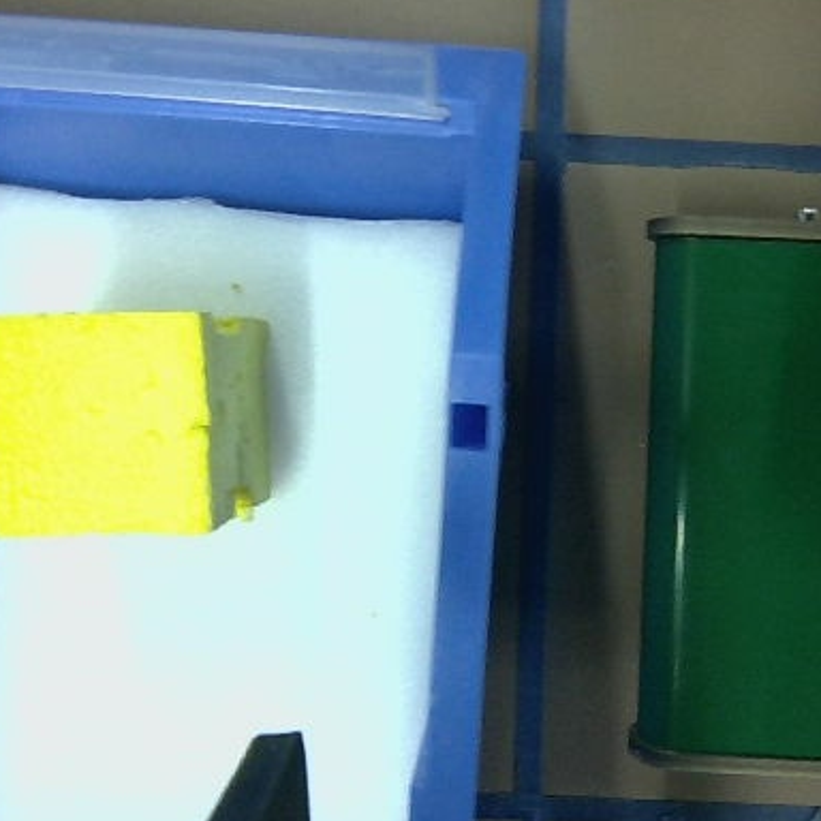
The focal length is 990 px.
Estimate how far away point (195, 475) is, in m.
0.269
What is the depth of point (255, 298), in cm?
32.8
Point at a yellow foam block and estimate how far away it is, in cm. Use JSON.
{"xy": [122, 417], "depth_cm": 26.8}
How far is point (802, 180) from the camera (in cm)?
35.4
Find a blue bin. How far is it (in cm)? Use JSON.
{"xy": [302, 150], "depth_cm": 30.4}
